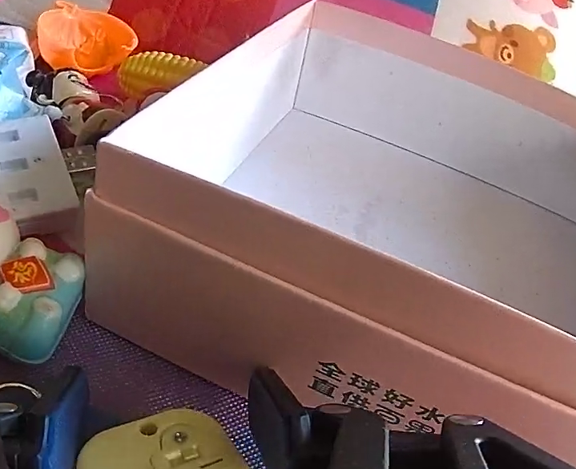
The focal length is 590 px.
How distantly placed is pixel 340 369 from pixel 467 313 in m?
0.039

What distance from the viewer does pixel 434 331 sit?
147 mm

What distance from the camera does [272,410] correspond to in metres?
0.109

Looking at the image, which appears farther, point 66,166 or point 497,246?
point 497,246

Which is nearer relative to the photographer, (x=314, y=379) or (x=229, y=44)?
(x=314, y=379)

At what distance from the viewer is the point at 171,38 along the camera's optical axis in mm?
347

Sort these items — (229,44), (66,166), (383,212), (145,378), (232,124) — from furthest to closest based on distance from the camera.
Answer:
(229,44) → (383,212) → (232,124) → (66,166) → (145,378)

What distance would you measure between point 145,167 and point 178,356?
61mm

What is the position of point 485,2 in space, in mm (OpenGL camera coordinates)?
(139, 152, -365)

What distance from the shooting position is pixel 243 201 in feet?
0.490

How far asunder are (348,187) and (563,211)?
12.5 centimetres

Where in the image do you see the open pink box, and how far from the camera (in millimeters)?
(319, 289), 152 millimeters

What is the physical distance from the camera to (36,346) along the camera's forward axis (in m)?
0.152

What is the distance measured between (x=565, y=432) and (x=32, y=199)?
7.41 inches

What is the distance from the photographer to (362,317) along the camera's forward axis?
15.2 centimetres

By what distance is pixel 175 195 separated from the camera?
0.155m

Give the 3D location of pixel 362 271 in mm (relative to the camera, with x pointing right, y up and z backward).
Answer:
(19, -9, -147)

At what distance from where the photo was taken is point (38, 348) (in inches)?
6.04
